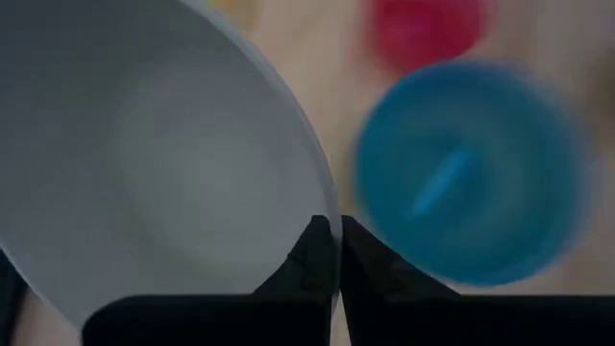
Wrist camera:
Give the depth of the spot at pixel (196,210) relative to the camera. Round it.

0.15 m

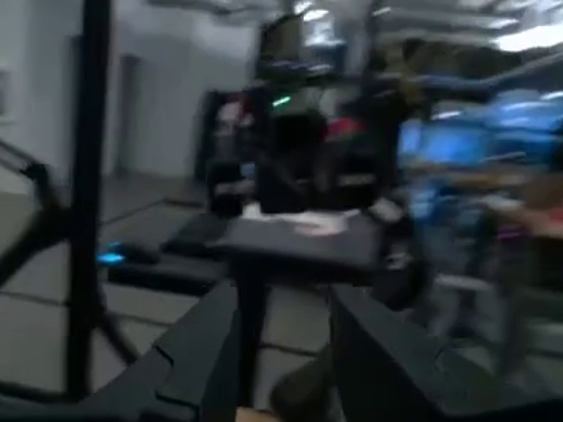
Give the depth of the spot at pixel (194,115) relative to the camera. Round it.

5.42 m

